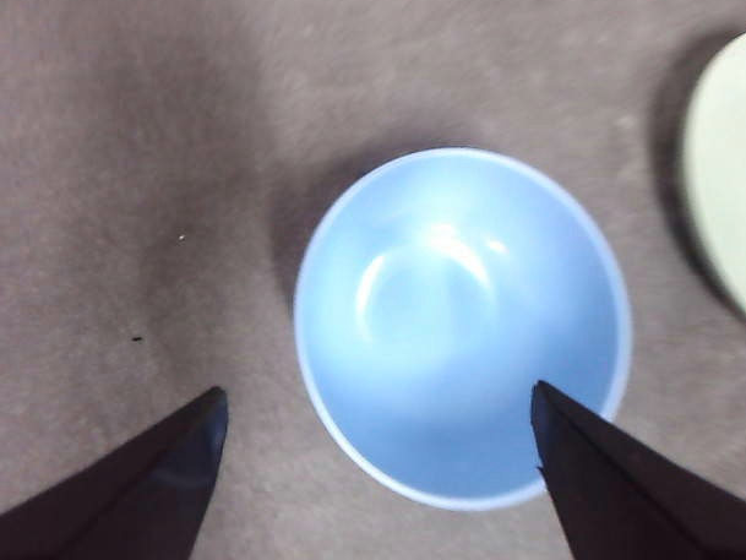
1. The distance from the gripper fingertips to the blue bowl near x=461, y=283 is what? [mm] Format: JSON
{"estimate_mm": 147}
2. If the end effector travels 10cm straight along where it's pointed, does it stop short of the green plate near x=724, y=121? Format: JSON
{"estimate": true}
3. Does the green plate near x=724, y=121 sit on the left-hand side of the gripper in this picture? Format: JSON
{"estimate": false}
